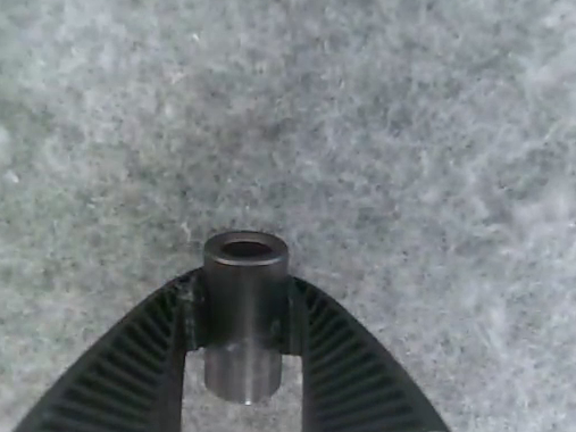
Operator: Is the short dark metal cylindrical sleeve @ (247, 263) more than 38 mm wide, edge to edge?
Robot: no
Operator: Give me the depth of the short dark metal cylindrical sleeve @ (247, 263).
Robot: Roughly 0.108 m.
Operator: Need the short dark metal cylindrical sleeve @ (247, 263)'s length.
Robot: Estimated 0.039 m.
